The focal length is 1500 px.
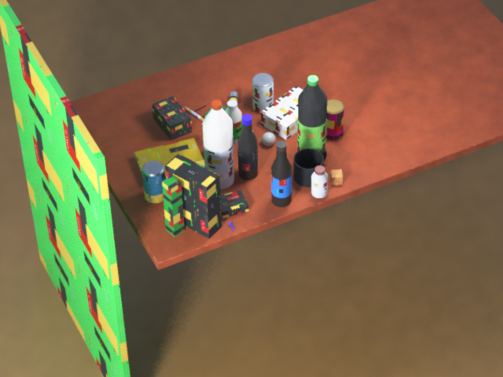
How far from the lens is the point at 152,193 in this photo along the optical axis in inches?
175.59

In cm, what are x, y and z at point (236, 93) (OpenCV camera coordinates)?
(-4.7, -30.7, 481.1)

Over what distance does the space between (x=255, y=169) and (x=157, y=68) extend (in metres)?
1.55

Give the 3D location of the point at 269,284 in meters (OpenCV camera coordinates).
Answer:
(0.064, 0.332, 5.157)

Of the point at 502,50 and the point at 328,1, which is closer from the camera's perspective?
the point at 502,50

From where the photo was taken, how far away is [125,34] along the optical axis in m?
6.13

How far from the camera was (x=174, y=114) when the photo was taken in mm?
4680

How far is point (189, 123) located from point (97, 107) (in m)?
0.33

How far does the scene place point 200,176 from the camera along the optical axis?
4264 mm

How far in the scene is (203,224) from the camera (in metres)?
4.36

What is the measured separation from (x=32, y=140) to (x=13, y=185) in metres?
0.90

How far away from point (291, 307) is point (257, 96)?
2.606 ft

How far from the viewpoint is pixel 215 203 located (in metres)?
4.32

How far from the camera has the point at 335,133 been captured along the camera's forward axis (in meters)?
4.65

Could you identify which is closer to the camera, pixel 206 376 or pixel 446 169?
pixel 206 376

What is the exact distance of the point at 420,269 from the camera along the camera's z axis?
519.7 centimetres
